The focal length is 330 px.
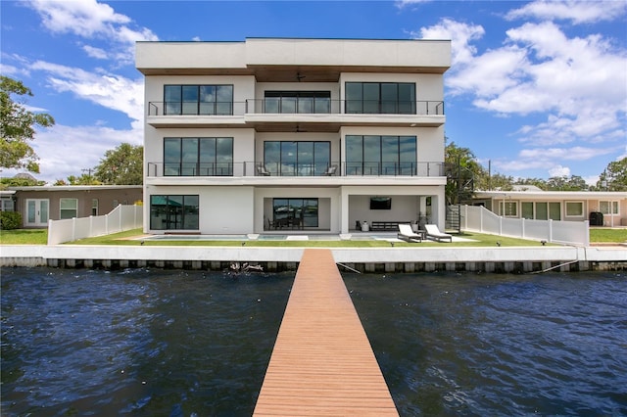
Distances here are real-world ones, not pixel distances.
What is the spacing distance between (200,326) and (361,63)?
705 inches

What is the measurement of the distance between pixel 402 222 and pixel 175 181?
51.8 ft

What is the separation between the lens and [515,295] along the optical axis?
12031 mm

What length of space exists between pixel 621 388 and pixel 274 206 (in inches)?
771

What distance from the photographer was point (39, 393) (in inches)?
238

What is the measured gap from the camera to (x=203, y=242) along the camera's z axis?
58.2 ft

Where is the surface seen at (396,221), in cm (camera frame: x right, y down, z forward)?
(604, 97, 2394)

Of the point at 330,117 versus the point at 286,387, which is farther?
the point at 330,117

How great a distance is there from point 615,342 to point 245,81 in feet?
70.9

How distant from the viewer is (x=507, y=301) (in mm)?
11336

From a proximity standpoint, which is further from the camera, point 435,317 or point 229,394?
point 435,317

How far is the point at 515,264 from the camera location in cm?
1538

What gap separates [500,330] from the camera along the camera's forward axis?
8820mm

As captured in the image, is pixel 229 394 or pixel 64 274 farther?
pixel 64 274

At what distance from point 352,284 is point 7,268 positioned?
16.6 metres

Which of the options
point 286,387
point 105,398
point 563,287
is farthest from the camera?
point 563,287

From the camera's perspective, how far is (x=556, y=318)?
9.70 m

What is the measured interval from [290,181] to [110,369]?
14.7m

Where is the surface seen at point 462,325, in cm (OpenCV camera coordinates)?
(415, 325, 911)

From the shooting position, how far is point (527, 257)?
1518cm

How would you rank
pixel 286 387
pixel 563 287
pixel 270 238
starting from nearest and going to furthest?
pixel 286 387
pixel 563 287
pixel 270 238

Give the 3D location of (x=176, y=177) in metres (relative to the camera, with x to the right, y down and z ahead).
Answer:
(-8.77, -1.98, 21.05)

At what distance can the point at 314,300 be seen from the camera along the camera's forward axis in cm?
857
